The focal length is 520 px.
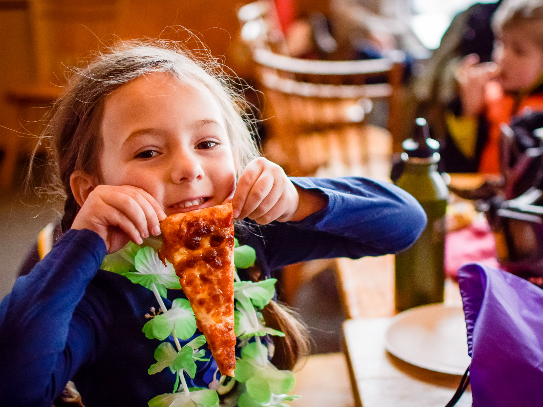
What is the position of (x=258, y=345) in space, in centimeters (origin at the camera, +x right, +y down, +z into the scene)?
(-2, 20, 73)

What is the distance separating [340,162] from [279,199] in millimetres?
1741

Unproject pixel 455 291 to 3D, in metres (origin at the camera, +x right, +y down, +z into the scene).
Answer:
(0.37, 0.18, 1.05)

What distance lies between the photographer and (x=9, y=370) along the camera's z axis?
55cm

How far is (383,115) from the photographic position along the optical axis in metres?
4.21

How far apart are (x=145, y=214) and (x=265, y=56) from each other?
5.63ft

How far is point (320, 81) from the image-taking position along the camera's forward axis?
8.33 feet

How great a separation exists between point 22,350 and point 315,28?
426cm

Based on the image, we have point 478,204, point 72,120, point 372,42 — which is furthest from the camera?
point 372,42

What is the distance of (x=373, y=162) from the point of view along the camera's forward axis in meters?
2.33

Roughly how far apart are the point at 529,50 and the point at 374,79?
66.9 inches

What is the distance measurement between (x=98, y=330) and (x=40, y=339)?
0.13m

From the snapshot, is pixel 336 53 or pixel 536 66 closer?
pixel 536 66

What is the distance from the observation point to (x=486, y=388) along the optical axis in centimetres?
61

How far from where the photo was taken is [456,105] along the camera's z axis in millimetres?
2188

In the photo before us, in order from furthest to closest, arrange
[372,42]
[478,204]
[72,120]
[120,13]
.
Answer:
[120,13] > [372,42] > [478,204] > [72,120]

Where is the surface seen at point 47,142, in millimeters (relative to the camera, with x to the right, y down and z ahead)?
(-391, -106, 897)

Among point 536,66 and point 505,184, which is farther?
point 536,66

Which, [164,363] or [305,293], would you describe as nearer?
[164,363]

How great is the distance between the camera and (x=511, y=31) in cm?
203

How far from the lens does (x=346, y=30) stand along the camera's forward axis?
4187 mm

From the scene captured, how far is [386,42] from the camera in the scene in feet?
13.0

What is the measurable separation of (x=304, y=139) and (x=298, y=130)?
10 cm
